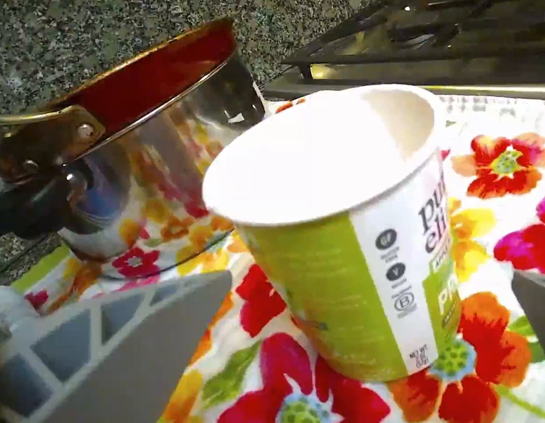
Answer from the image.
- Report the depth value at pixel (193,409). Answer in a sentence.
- Seen from the camera, pixel (193,409) lies at a depth of 20.9 centimetres.
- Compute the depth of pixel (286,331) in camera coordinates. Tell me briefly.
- The camera's distance to pixel (286,331) comes out to 21.9 centimetres.
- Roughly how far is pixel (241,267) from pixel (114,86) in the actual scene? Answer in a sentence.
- The direct distance between pixel (241,267) and pixel (114,86) works out to 12.8 centimetres.
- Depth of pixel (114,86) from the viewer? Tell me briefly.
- The image puts pixel (114,86) at a depth of 24.3 centimetres.
